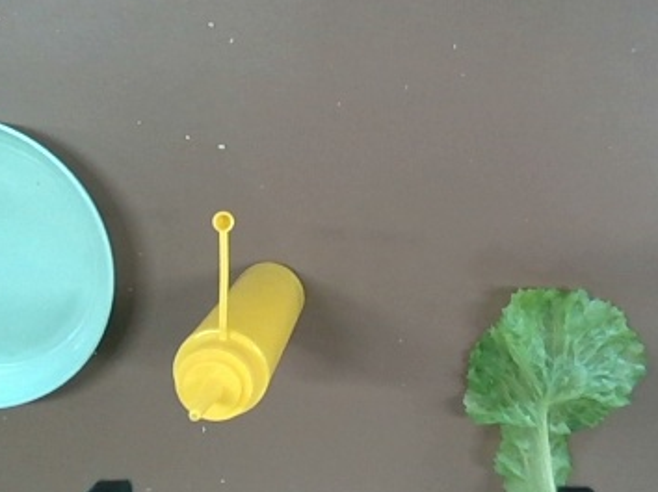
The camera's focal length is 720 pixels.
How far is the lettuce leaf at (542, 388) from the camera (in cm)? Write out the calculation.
True size ≈ 13.5 cm
Edges: (496, 468), (594, 299)
Size in pixels = √((594 − 496)² + (468 − 299)²) = 195 px
Depth = focal length × true size / size in pixels = 720 × 13.5 / 195 = 49.8 cm
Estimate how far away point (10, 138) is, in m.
0.46
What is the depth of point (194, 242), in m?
0.48
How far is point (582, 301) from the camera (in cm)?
48.1
